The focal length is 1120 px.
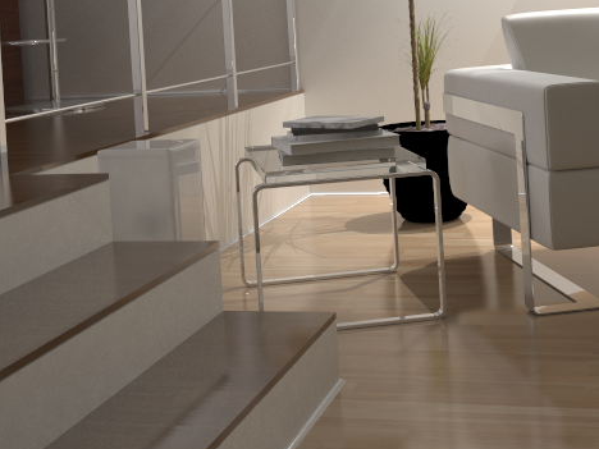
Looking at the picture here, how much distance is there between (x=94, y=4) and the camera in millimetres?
4932

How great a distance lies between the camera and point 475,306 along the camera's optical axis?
294 centimetres

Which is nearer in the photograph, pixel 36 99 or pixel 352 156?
pixel 352 156

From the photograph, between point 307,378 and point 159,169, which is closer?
point 307,378

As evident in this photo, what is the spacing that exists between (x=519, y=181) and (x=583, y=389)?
67 cm

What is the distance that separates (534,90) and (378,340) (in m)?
0.70

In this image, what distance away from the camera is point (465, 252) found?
3549 mm

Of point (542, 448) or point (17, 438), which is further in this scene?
point (542, 448)

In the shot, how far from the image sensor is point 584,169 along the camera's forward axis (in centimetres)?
263

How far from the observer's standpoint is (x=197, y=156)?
281 cm

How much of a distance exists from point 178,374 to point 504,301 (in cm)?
116

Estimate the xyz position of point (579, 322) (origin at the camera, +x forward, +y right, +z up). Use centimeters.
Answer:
(273, 67, -23)

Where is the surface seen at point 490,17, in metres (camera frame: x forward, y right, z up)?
(4.43, 0.77, 0.83)

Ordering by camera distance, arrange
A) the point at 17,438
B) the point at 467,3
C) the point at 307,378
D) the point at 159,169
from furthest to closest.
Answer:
the point at 467,3 → the point at 159,169 → the point at 307,378 → the point at 17,438

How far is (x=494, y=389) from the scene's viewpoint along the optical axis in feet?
7.66

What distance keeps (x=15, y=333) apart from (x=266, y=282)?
151 cm

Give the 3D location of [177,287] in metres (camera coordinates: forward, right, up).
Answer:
(2.25, -0.24, -0.12)

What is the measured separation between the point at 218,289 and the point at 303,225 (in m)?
1.72

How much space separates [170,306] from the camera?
2219mm

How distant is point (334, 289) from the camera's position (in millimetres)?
3211

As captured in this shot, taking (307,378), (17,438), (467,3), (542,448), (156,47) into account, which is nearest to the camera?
(17,438)

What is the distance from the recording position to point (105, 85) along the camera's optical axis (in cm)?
499

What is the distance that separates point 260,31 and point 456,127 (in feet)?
5.30
